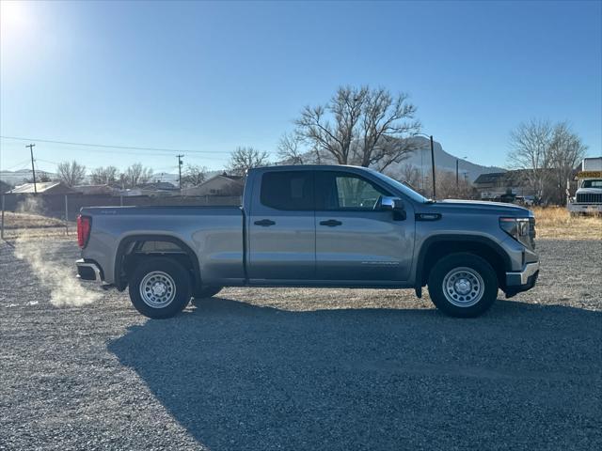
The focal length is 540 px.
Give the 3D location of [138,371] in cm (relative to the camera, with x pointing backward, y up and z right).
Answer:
(-505, -137, -152)

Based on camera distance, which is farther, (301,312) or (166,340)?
(301,312)

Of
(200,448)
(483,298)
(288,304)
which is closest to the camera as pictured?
(200,448)

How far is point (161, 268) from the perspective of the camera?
23.5 feet

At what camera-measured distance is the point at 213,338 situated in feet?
20.2

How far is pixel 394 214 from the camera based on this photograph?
266 inches

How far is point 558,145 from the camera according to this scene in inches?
2586

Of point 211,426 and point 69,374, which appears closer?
point 211,426

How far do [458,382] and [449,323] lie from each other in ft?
6.60

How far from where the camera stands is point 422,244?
22.1 ft

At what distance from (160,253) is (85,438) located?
149 inches

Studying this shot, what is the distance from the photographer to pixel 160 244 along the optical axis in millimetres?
7266

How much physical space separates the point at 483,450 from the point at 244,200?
4526 mm

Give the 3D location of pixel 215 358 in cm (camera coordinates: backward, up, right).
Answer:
(-541, -133, -85)

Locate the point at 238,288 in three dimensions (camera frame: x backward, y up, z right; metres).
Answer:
(-9.46, -1.11, -1.10)

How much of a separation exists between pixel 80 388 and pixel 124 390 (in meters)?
0.40

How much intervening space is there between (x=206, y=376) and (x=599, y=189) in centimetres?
3247

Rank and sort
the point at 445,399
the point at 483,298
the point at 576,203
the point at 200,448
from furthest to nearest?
1. the point at 576,203
2. the point at 483,298
3. the point at 445,399
4. the point at 200,448

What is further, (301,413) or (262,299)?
(262,299)

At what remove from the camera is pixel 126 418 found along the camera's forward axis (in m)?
4.01

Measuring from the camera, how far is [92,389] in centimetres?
461

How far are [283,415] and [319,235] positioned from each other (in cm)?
316

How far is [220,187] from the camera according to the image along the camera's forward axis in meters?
76.8
